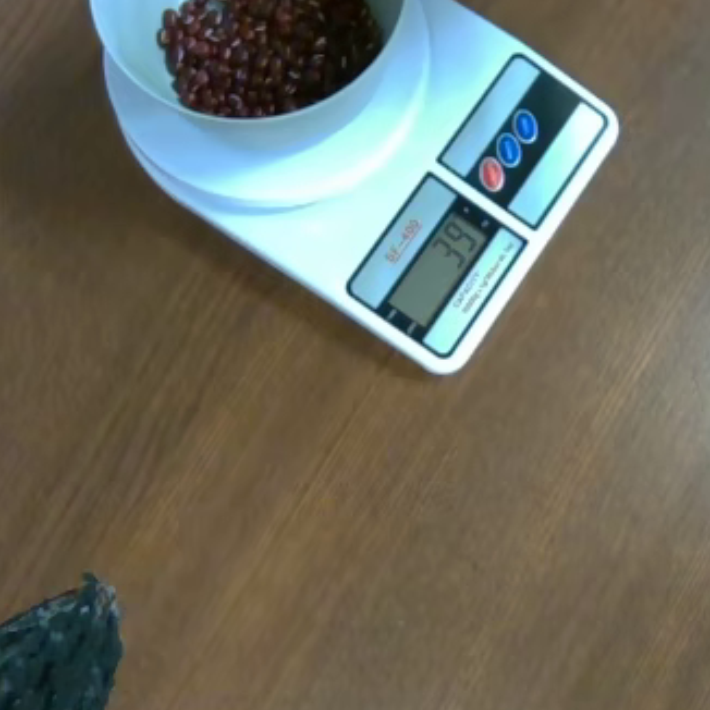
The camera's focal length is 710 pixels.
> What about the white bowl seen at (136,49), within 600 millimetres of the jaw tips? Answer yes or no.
yes
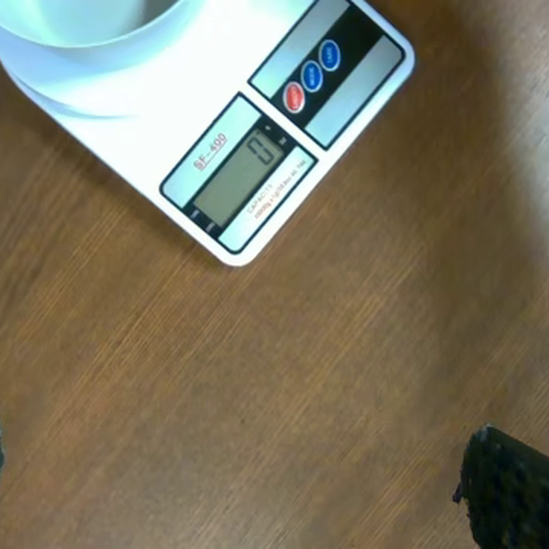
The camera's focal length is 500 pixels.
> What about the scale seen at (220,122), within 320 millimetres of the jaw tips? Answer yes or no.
yes
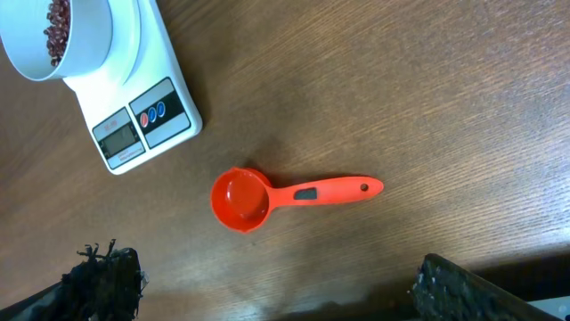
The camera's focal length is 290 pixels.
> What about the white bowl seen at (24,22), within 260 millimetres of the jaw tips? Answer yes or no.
no
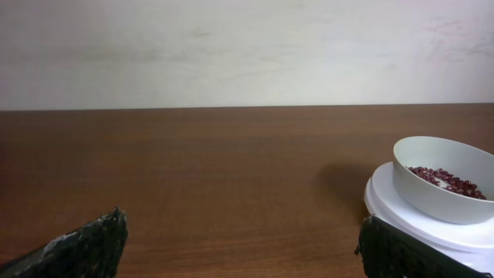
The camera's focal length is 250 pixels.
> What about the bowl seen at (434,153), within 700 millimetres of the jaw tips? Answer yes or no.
yes
